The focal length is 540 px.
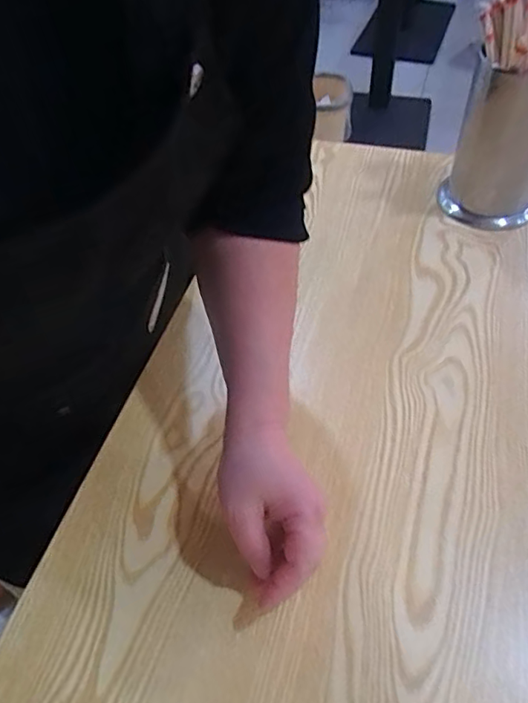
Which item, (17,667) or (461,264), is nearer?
(17,667)

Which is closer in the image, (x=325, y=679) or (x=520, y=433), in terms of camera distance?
(x=325, y=679)

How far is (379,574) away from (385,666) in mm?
62

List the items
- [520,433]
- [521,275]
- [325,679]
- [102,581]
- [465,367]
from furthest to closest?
[521,275] > [465,367] > [520,433] > [102,581] > [325,679]

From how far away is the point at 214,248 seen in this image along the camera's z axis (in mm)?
383

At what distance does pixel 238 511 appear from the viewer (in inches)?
13.45

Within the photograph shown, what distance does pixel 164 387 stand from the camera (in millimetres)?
506

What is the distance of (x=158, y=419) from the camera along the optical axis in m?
0.483

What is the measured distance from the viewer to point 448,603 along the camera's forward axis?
14.50 inches

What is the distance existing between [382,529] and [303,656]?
0.110 meters

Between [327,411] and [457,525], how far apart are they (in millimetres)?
146

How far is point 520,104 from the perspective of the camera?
1.812 feet

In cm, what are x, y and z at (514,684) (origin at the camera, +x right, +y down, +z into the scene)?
(16.7, 22.2, 33.3)

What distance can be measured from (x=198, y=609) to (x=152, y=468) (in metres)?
0.124

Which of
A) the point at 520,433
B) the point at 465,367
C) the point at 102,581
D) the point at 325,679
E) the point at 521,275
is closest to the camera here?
the point at 325,679

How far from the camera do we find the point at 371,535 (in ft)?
1.324

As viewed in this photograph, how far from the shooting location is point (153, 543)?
411mm

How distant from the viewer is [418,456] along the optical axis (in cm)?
44.6

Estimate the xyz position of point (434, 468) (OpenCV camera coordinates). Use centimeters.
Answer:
(14.3, 9.8, 43.8)

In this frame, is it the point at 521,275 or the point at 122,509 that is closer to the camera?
the point at 122,509

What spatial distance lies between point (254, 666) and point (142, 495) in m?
0.159

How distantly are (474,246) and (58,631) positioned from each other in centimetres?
55.4

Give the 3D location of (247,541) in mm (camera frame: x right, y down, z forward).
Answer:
(-11, 126, 346)
